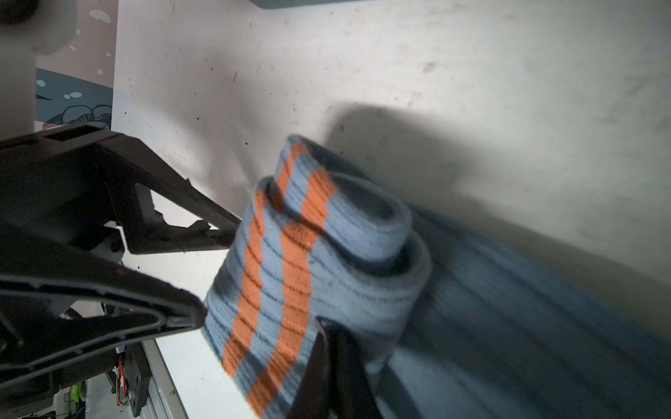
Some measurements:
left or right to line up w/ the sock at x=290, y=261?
For the sock at x=290, y=261, it's left.
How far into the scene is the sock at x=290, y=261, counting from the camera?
Somewhere near 8.3 cm.
